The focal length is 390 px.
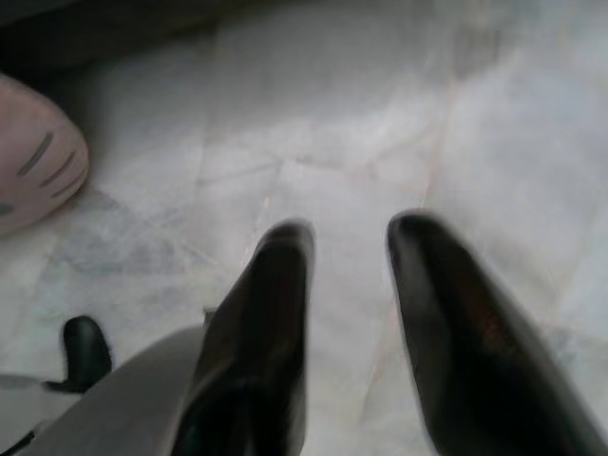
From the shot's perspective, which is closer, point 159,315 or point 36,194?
point 36,194

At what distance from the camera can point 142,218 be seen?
2.102 ft

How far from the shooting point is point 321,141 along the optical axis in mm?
631

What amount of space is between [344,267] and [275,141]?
0.776ft

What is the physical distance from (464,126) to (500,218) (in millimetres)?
157

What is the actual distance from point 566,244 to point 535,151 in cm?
15.6

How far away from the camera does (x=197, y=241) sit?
24.85 inches

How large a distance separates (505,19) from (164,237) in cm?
66.4

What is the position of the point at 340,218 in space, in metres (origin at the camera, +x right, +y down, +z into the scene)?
(0.060, 0.000, 0.621)

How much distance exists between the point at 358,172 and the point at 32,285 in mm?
580

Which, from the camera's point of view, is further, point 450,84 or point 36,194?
point 450,84

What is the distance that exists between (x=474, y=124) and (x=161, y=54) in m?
0.56

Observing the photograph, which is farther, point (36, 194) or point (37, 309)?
point (37, 309)

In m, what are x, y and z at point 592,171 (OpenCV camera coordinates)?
(0.457, -0.075, 0.603)

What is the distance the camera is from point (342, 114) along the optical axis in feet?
2.07

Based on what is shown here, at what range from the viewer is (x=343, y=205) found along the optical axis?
622mm

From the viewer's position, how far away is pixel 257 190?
2.071 feet

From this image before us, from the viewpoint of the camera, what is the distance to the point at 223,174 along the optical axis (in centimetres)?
63.8

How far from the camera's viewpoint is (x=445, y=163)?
2.020 ft

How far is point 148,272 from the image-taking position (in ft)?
2.08

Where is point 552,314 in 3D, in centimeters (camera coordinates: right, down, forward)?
(39.1, 15.1, 59.7)
